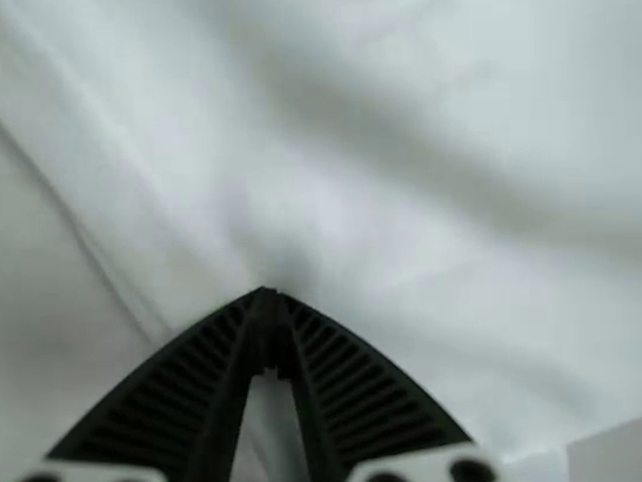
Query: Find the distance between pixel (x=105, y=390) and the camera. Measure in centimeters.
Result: about 12.9 centimeters
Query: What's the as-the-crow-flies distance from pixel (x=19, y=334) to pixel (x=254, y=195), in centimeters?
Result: about 6.4 centimeters
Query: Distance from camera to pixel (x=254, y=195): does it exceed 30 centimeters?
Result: nope
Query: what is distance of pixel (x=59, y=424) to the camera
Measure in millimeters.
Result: about 131 millimeters
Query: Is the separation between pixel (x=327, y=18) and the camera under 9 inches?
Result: yep
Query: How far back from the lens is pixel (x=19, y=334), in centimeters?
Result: about 12.4 centimeters
